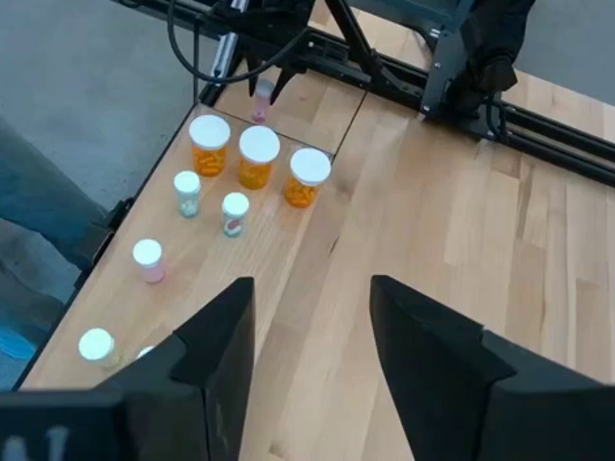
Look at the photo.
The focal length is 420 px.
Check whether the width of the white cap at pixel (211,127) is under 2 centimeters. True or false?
False.
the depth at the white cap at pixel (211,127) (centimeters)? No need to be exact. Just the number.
48
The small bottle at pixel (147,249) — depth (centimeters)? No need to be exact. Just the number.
40
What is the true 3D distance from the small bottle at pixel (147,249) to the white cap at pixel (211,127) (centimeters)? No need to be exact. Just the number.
16
